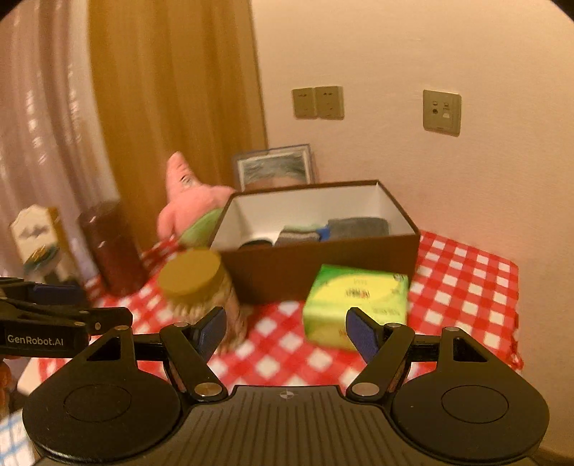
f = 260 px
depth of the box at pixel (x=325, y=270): 39.3 centimetres
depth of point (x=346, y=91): 56.9 centimetres
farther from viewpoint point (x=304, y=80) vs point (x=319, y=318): point (x=304, y=80)
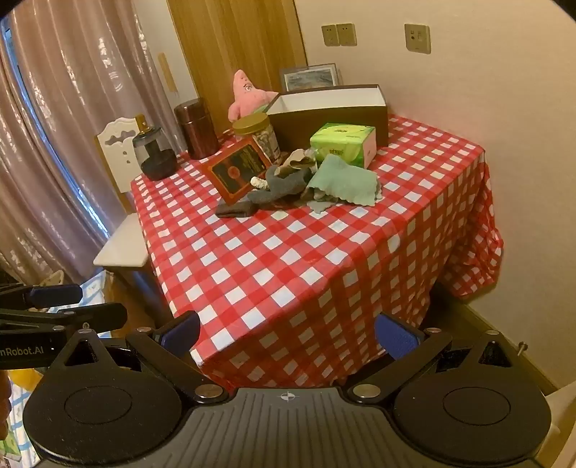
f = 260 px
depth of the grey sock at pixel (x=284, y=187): 51.8 centimetres
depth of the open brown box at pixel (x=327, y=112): 61.1 centimetres
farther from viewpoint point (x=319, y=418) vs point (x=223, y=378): point (x=223, y=378)
